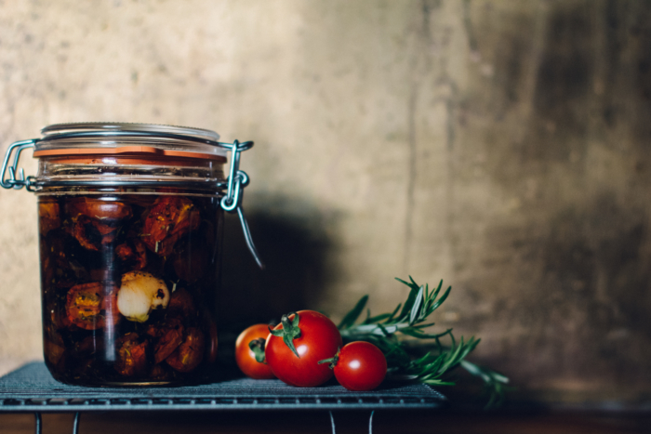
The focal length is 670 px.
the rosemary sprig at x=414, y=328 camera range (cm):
38.0
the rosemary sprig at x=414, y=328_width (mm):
58
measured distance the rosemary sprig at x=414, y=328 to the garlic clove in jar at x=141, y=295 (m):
0.151
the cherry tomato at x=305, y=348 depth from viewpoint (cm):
34.5
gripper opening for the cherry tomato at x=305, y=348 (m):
0.038
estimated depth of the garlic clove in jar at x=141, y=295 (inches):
13.2
